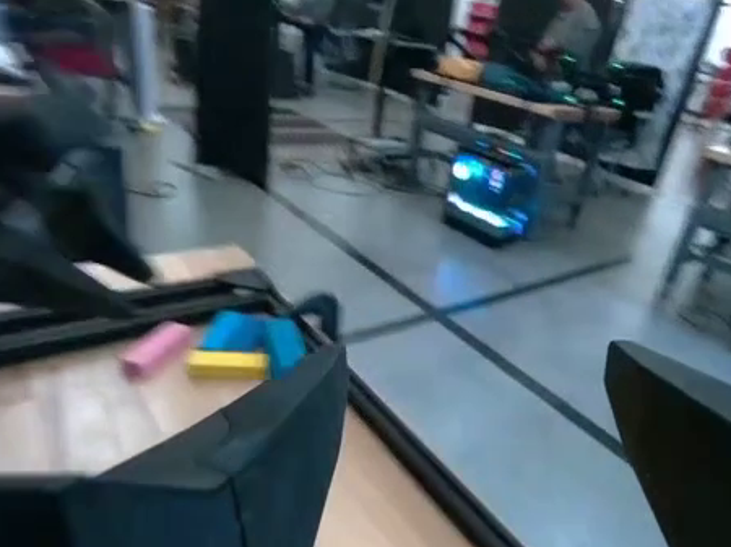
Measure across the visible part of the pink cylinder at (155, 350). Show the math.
True size ≈ 8.0 cm
Opposite edges: (122, 370), (192, 329)
Size in the image = √((192 − 122)² + (370 − 329)²) = 81 px
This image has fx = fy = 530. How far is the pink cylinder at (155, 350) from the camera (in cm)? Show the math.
Distance from the camera = focal length × true size / size in the image = 530 × 8.0 / 81 = 52.3 cm
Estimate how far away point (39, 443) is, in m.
0.417
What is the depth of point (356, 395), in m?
0.505
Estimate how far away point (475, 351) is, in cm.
214.2
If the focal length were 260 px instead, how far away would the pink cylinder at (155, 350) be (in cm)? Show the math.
Distance from the camera = focal length × true size / size in the image = 260 × 8.0 / 81 = 25.7 cm
